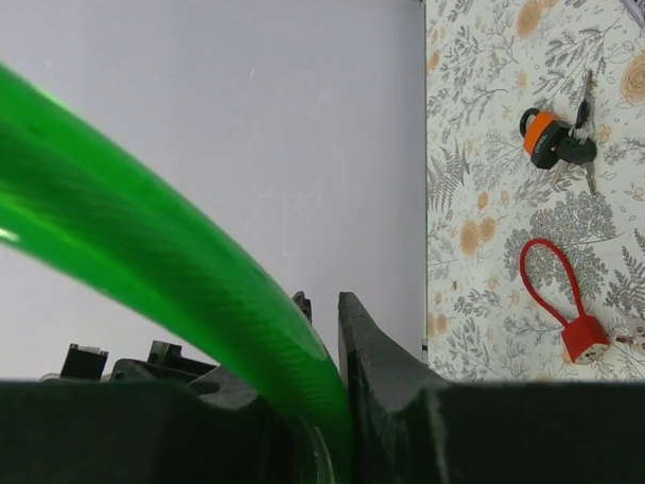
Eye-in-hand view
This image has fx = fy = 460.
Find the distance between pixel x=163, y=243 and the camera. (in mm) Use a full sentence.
The distance between the lens and pixel x=163, y=243 is 56 mm.

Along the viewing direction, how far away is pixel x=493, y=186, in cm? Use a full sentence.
Relative to the camera, pixel x=493, y=186 sits at a depth of 55.6 cm.

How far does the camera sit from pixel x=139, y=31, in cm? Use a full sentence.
Measured from the camera, pixel x=139, y=31 is 72.5 cm away.

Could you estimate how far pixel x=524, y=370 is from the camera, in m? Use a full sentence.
Pixel x=524, y=370 lies at roughly 0.490 m from the camera.

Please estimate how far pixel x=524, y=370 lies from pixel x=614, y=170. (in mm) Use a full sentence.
The distance from pixel x=524, y=370 to pixel x=614, y=170 is 228 mm.

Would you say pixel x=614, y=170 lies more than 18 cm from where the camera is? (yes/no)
yes

